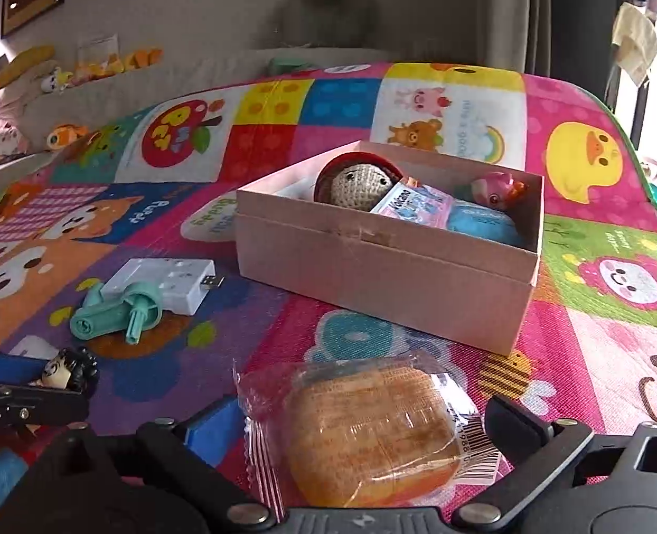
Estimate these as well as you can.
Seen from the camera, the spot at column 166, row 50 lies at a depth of 137 cm.
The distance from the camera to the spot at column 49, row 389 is 15 cm.
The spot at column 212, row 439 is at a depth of 10 cm.
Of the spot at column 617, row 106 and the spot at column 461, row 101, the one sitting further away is the spot at column 617, row 106.
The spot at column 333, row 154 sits 36 cm from the camera.
